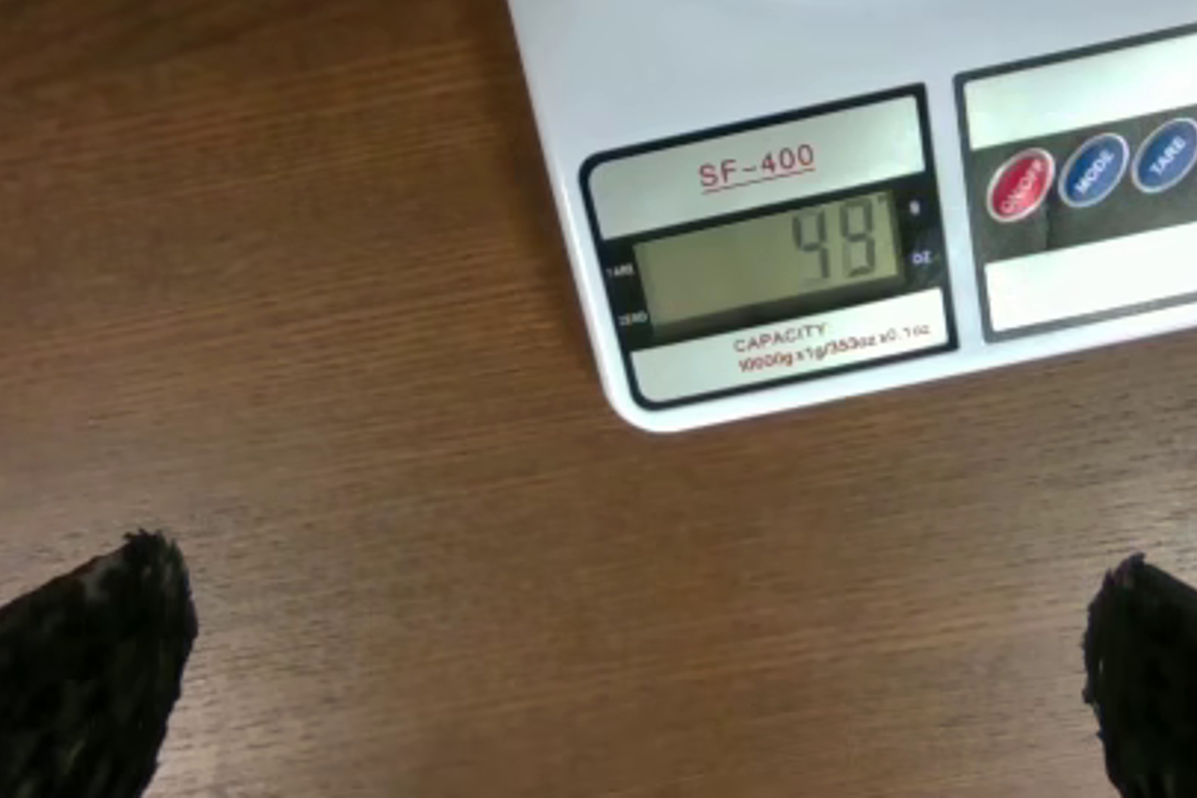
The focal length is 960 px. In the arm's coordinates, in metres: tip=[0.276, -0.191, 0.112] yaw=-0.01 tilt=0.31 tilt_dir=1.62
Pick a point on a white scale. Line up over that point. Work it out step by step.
White scale: at (941, 134)
Where the gripper would land: (664, 356)
Offset right in the picture ~ 0.054 m
Offset up in the picture ~ 0.046 m
Picture right, in the arm's axes = (cos(yaw), sin(yaw)) = (cos(-0.01), sin(-0.01)) = (1.000, -0.010)
Picture up, in the arm's axes = (-sin(yaw), cos(yaw)) = (0.010, 1.000)
Move = offset right * picture right + offset up * picture up = 0.054 * (1.000, -0.010) + 0.046 * (0.010, 1.000) = (0.054, 0.045) m
Goal = tip + move = (0.276, -0.191) + (0.054, 0.045) = (0.330, -0.146) m
Length of the move = sqrt(0.054**2 + 0.045**2) = 0.070 m
Lined up already (within 0.02 m)? 0.070 >= 0.02, so no
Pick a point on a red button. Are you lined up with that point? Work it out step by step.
Red button: at (1027, 175)
Where the gripper would land: (664, 356)
Offset right in the picture ~ 0.071 m
Offset up in the picture ~ 0.038 m
Picture right, in the arm's axes = (cos(yaw), sin(yaw)) = (cos(-0.01), sin(-0.01)) = (1.000, -0.010)
Picture up, in the arm's axes = (-sin(yaw), cos(yaw)) = (0.010, 1.000)
Move = offset right * picture right + offset up * picture up = 0.071 * (1.000, -0.010) + 0.038 * (0.010, 1.000) = (0.071, 0.037) m
Goal = tip + move = (0.276, -0.191) + (0.071, 0.037) = (0.347, -0.154) m
Length of the move = sqrt(0.071**2 + 0.037**2) = 0.080 m
Lined up (within 0.02 m)? 0.080 >= 0.02, so no
